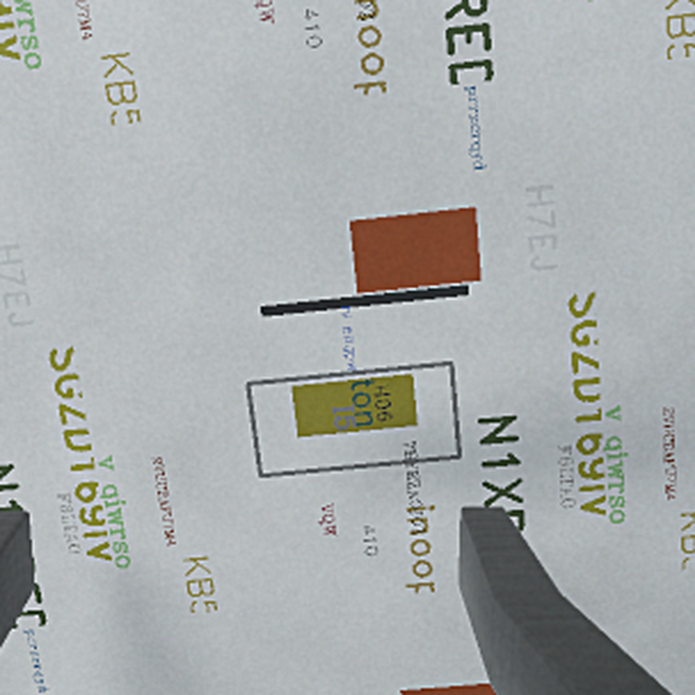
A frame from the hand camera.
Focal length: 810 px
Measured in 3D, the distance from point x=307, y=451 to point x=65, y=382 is 4.6 centimeters.
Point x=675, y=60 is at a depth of 13.1 centimeters.
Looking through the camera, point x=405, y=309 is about 14.3 centimeters away.
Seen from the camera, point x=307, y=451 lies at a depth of 15.1 centimeters.
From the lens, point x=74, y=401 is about 14.8 centimeters away.
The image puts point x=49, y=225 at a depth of 13.8 centimeters.
